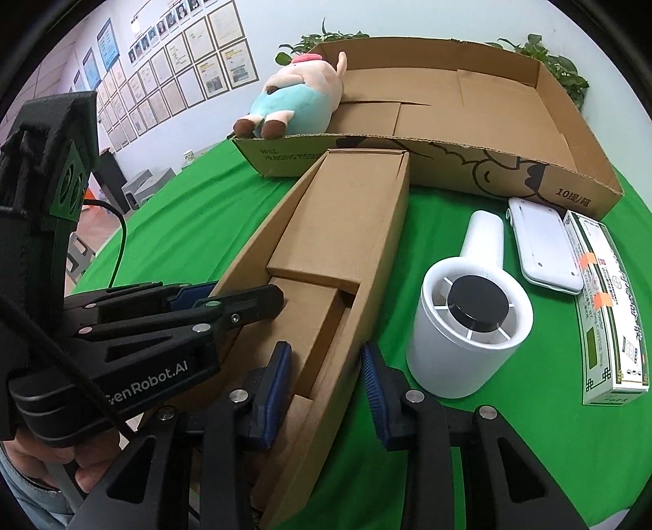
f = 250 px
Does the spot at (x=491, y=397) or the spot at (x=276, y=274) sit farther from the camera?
The spot at (x=276, y=274).
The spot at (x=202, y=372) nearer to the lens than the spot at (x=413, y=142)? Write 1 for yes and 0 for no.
1
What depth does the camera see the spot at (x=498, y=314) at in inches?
About 3.5 inches.
